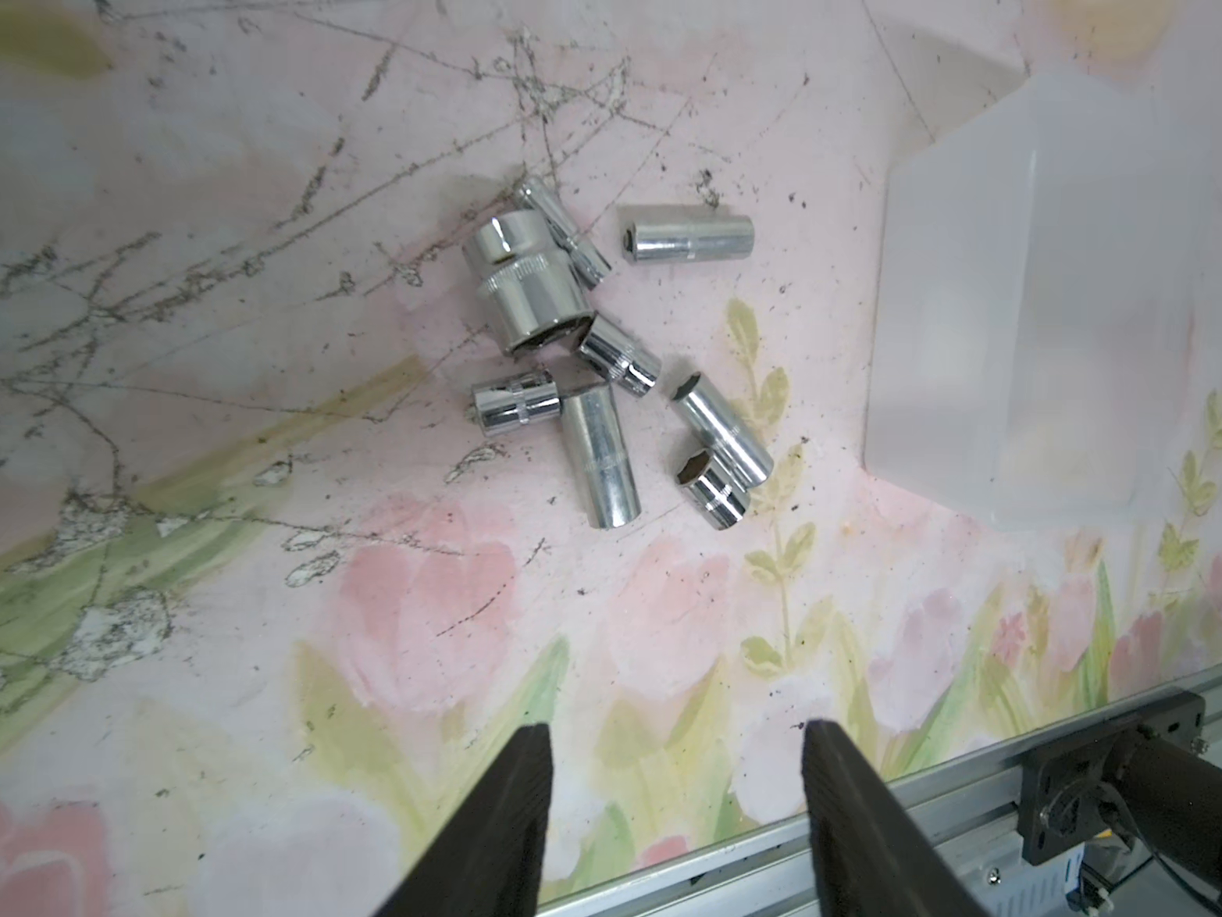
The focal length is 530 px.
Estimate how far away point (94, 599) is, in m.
0.145
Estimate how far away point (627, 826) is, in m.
0.223
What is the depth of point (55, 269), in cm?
13.4
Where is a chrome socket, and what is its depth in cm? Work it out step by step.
Pixel: (700, 404)
Edge pixels: (682, 383), (765, 481)
Apparent span = √((765 − 682)² + (481 − 383)²) = 128 px
Physical span ≈ 5.0 cm
Depth = focal length × physical span / apparent span = 530 × 5.0 / 128 = 20.7 cm
